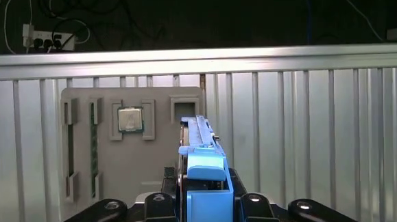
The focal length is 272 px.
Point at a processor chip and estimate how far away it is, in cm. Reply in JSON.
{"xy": [132, 120], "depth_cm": 38.5}
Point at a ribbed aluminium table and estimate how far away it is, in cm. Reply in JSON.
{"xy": [309, 126], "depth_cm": 41.6}
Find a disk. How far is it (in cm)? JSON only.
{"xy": [199, 143], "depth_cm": 15.9}
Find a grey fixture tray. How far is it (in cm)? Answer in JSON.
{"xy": [104, 154], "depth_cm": 39.4}
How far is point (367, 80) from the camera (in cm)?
41.8
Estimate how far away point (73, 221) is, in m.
0.09
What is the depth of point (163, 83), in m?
0.41
